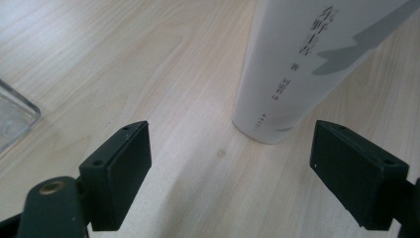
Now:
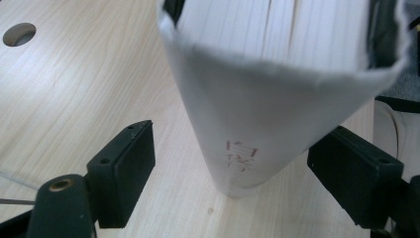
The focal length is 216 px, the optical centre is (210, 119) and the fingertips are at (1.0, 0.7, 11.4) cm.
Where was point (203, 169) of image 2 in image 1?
[221, 99]
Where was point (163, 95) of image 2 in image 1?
[183, 11]
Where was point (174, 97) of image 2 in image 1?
[196, 15]
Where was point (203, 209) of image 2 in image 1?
[211, 149]
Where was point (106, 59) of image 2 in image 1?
out of view
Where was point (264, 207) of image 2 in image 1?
[298, 161]
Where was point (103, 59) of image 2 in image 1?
out of view
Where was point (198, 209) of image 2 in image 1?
[204, 148]
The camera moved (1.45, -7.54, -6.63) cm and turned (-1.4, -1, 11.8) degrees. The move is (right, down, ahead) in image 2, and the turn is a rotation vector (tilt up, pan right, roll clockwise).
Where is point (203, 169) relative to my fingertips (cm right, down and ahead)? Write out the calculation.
Same point in image 1: (221, 99)
Lens distortion: small
Corrected for the turn = (221, 99) rotated by (1.4, 1, -11.8) degrees = (220, 91)
Parallax in y = 91 − 169 = -78 px
Pixels from centre = 91 − 119 = -28 px
Depth = (focal length × move down − pixels from centre × move ahead) / parallax = (216 × (-7.54) − (-28) × (-6.63)) / (-78) = (-1628.64 − 185.64) / (-78) = -1814.28 / (-78) = 23.3 cm
Right of the camera = (x − centre x) × depth / focal length = (203 − 210) × 23.3 / 216 = -0.8 cm
Down from the camera = (y − centre y) × depth / focal length = (169 − 119) × 23.3 / 216 = 5.4 cm
From the fingertips = (right, down, depth) − fingertips = (-0.8, 5.4, 23.3) − (1.0, 0.7, 11.4) = (-1.8, 4.7, 11.9) cm
Between the fingers? no
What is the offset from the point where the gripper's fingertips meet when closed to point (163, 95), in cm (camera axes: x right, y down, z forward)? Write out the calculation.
Same point in image 1: (183, 11)
Lens distortion: small
Corrected for the turn = (183, 11) rotated by (1.4, 1, -11.8) degrees = (164, 12)
Parallax in y = 12 − 95 = -83 px
Pixels from centre = 12 − 119 = -107 px
Depth = (focal length × move down − pixels from centre × move ahead) / parallax = (216 × (-7.54) − (-107) × (-6.63)) / (-83) = (-1628.64 − 709.41) / (-83) = -2338.05 / (-83) = 28.2 cm
Right of the camera = (x − centre x) × depth / focal length = (163 − 210) × 28.2 / 216 = -6.1 cm
Down from the camera = (y − centre y) × depth / focal length = (95 − 119) × 28.2 / 216 = -3.1 cm
From the fingertips = (right, down, depth) − fingertips = (-6.1, -3.1, 28.2) − (1.0, 0.7, 11.4) = (-7.1, -3.8, 16.8) cm
Between the fingers? no
